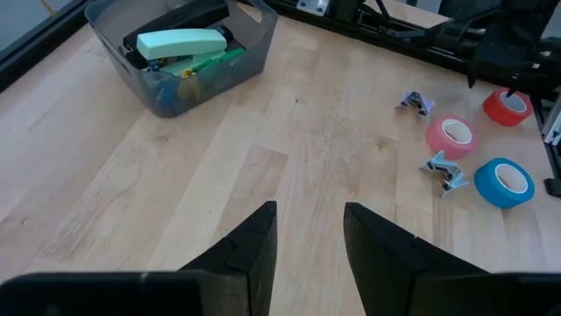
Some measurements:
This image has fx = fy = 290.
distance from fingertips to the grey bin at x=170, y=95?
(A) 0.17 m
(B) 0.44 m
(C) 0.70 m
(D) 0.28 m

D

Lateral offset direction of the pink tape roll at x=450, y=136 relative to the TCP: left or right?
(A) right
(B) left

A

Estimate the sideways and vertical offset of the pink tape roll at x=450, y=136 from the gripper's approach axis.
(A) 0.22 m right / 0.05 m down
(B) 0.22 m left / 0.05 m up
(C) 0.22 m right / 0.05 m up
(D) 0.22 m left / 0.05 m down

A

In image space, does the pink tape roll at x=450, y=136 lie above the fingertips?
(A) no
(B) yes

B

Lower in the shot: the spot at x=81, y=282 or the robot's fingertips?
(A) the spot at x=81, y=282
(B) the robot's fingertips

A

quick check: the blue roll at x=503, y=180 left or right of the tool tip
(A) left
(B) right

B

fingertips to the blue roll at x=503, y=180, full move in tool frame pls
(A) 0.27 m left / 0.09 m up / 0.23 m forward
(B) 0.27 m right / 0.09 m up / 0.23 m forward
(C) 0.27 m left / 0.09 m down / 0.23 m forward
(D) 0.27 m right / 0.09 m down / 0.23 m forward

D

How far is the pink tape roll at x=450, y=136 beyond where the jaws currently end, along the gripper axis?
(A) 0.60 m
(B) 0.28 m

B

